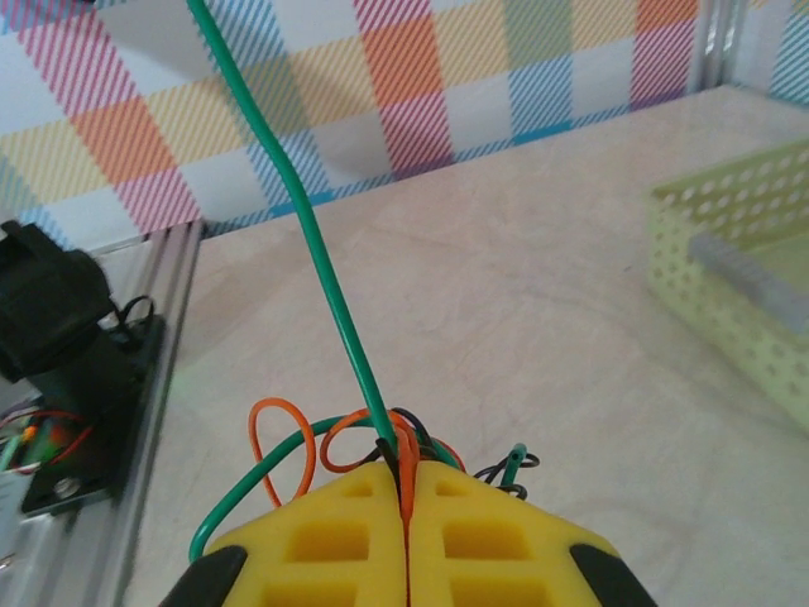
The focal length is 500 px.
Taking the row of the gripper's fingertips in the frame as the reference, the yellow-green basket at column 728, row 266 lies above it.
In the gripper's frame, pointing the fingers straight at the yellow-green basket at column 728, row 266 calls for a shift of 17.4 centimetres right and 2.5 centimetres down.
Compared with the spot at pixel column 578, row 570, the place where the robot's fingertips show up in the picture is higher.
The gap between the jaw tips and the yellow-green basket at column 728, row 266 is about 25.0 centimetres.
